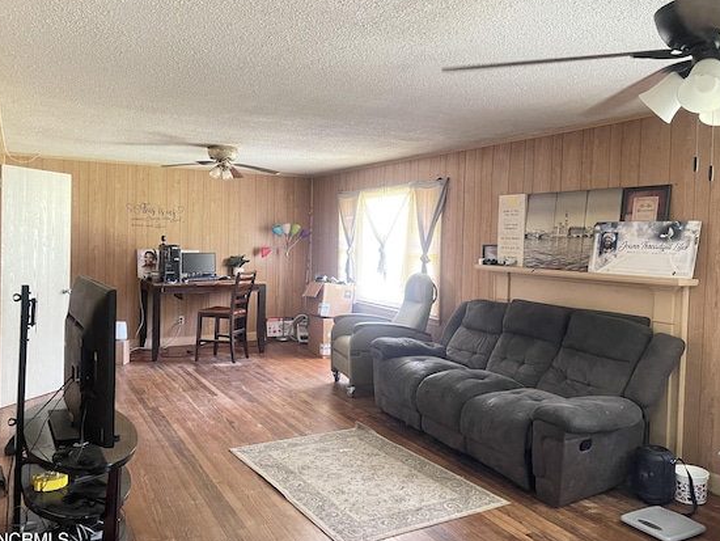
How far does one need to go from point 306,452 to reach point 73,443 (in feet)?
5.78

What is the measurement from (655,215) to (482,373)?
1.52 m

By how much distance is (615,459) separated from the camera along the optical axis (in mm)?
3299

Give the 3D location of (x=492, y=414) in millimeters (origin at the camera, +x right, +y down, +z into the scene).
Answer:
(771, 834, 3413)

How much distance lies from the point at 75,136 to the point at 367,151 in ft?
8.53

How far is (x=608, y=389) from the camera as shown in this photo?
11.5ft

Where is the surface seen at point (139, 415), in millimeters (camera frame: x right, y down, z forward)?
(-1675, 1101, 4448)

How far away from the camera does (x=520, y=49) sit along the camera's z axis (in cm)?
251

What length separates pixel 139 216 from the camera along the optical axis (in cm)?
682

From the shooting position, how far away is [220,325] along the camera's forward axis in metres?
7.36

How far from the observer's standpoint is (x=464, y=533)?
2823mm

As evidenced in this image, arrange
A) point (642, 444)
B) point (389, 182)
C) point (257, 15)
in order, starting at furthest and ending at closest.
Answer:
point (389, 182), point (642, 444), point (257, 15)

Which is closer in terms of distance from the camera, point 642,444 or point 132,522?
point 132,522

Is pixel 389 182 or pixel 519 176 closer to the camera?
pixel 519 176

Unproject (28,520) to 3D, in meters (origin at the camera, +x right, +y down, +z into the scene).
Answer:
(-1.51, 1.13, 2.67)

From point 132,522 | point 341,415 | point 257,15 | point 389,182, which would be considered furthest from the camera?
point 389,182

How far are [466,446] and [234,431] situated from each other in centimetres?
163

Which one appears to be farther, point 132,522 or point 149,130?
point 149,130

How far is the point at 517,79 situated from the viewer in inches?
118

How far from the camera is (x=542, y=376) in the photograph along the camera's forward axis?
396cm

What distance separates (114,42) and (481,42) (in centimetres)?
160

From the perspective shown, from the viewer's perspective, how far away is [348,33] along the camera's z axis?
93.5 inches

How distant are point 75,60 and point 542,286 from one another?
343cm
